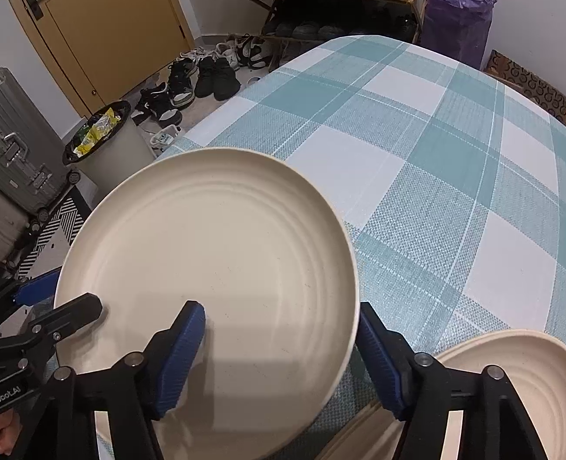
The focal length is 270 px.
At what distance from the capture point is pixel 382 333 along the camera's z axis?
0.301ft

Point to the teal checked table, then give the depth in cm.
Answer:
(459, 182), 16.7 cm

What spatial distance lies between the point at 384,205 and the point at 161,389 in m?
0.158

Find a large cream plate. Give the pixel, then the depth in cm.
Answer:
[212,270], 15.0 cm

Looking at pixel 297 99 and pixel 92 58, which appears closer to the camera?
pixel 297 99

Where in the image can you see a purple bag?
[457,12]

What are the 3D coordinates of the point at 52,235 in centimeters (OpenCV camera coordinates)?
(-103.3, 1.2, 87.2)

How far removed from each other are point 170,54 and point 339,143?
1876 millimetres

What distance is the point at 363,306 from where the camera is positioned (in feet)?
0.363

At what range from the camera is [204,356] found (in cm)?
12.6

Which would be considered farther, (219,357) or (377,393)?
(219,357)

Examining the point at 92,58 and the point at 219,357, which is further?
the point at 92,58

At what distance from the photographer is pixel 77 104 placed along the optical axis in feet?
3.709

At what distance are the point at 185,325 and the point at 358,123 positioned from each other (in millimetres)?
200

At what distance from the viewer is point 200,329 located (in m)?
0.112

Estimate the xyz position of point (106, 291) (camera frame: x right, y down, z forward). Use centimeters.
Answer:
(-12.0, 4.1, 15.0)

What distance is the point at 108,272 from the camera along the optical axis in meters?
0.157

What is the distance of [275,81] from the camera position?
0.263 m

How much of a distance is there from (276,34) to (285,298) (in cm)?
112.2

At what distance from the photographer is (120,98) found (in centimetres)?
135.4
